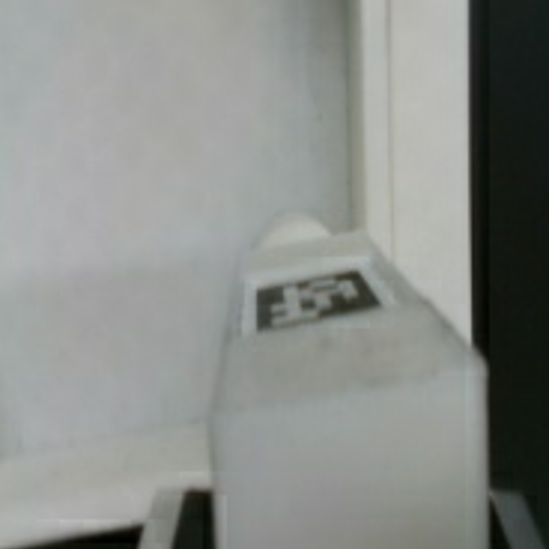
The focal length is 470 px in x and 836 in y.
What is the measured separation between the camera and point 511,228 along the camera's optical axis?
0.493 ft

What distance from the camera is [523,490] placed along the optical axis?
0.157 m

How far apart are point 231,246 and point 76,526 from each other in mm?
61

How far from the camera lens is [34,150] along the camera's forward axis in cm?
14.7

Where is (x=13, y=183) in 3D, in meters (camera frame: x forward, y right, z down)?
(0.148, -0.079, -0.015)

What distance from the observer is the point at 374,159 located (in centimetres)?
12.0

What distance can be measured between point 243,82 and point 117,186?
0.042 meters

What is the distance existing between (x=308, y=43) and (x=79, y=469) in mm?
101

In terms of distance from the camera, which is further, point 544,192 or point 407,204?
point 544,192

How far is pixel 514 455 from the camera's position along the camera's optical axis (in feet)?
0.512

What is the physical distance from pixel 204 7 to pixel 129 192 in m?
0.039

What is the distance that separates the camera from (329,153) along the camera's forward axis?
0.145 metres

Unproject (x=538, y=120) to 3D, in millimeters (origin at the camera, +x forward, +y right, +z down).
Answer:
(147, 85, -28)

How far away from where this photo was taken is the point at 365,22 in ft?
0.384

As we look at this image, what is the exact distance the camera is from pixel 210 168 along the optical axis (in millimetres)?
147

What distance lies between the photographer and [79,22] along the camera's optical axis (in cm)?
14.4

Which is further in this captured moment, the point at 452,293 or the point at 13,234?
the point at 13,234

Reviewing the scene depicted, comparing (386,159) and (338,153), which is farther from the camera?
(338,153)

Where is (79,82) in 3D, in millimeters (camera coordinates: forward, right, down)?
(145, -58, -32)

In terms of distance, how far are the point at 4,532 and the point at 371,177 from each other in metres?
0.114
